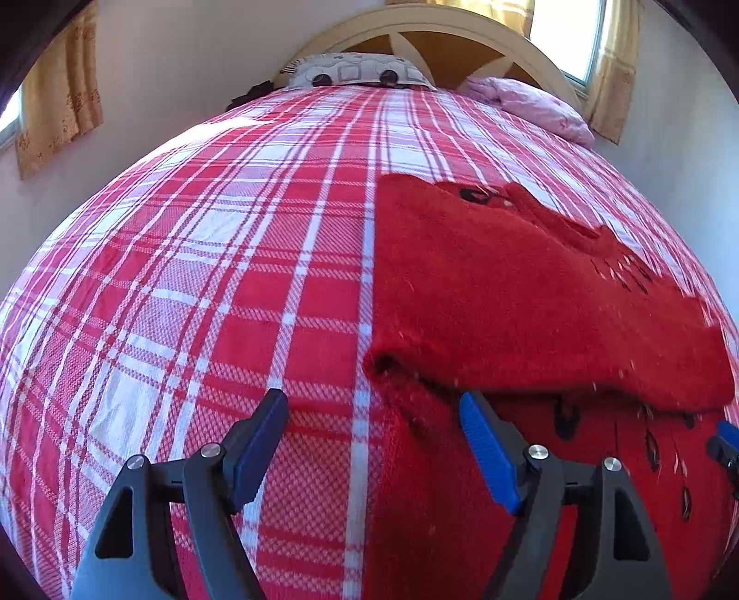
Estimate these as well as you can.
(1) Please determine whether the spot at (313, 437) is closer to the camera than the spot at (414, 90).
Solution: Yes
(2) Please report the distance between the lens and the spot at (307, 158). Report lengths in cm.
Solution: 28.5
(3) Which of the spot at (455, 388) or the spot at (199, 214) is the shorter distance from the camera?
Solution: spot at (455, 388)
